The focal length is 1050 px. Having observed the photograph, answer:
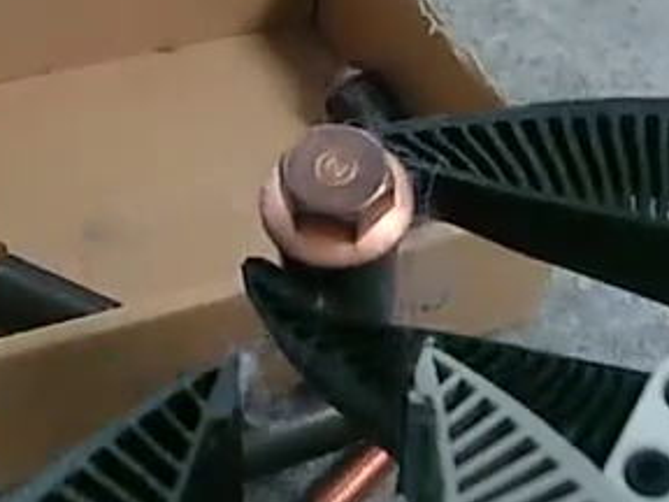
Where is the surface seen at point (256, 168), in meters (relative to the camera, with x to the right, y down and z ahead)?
(-0.024, -0.026, 0.325)

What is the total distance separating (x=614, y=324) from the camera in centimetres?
29.8

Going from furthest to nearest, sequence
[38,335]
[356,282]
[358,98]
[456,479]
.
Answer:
1. [358,98]
2. [38,335]
3. [356,282]
4. [456,479]

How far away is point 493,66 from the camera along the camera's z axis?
14.53 inches

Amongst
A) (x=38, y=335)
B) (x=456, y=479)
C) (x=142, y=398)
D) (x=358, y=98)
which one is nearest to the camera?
(x=456, y=479)

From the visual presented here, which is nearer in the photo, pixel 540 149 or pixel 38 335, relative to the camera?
pixel 540 149

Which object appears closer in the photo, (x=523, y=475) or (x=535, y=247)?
(x=523, y=475)

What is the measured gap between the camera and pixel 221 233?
12.01 inches

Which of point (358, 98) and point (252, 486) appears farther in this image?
point (358, 98)

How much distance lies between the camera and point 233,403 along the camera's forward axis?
124 millimetres

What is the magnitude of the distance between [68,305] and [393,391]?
0.147 meters

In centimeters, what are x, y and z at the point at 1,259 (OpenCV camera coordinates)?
(-8.7, 0.2, 27.0)

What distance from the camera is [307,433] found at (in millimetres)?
259

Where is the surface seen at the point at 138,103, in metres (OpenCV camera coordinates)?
(-0.064, -0.048, 0.339)

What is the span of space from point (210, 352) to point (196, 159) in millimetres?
96

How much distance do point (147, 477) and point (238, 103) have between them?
0.247 metres

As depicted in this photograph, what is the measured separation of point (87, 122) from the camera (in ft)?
1.087

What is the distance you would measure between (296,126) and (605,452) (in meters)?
0.228

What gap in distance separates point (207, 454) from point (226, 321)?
12.3 cm

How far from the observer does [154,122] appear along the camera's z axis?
13.15 inches

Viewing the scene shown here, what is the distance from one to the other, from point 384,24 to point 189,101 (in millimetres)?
69

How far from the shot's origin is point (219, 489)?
0.120 meters

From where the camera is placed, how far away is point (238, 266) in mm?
298
